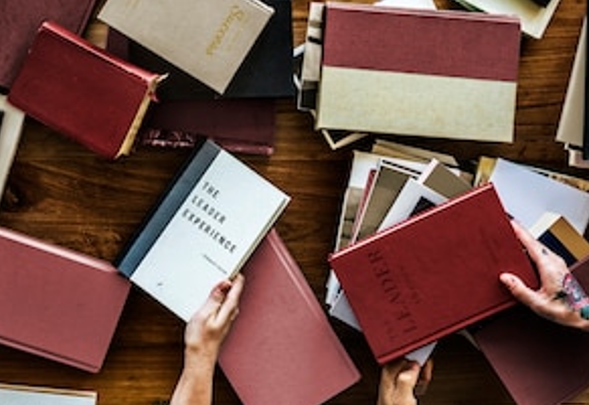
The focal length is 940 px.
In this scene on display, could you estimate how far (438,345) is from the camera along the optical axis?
1.79 meters

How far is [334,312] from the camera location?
1692 millimetres

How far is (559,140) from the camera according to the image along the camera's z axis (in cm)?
172

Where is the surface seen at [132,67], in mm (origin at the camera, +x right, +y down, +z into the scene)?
(-270, -224, 1547)

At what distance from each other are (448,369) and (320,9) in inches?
27.6

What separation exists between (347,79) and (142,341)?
1.98ft

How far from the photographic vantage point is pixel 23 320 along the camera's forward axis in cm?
165

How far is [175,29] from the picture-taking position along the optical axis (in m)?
1.54

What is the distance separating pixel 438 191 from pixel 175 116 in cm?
48

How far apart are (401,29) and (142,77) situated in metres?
0.45

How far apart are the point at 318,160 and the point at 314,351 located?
1.11 feet

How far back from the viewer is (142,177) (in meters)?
1.71

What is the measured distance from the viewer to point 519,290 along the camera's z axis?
5.24 ft

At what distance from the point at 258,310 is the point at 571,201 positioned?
59 cm

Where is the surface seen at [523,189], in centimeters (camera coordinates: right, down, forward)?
(40, -3, 170)

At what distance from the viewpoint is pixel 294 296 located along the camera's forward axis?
1.70 metres

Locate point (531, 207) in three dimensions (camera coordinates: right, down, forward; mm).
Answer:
(416, 7, 1708)

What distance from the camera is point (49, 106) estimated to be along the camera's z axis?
61.8 inches
